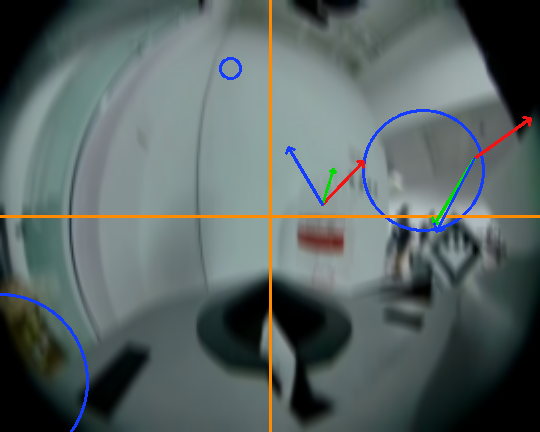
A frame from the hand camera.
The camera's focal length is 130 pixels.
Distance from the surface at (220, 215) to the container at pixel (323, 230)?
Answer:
around 38.7 cm
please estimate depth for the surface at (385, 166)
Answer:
around 111.2 cm
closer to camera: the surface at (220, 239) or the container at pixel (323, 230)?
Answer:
the container at pixel (323, 230)
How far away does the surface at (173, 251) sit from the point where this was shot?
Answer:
around 40.8 cm
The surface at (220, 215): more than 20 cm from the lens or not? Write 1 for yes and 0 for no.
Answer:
1
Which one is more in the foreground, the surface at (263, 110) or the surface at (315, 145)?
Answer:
the surface at (263, 110)
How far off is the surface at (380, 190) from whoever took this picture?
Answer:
around 101.9 cm
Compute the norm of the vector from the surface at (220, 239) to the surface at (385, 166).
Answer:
around 176.0 cm
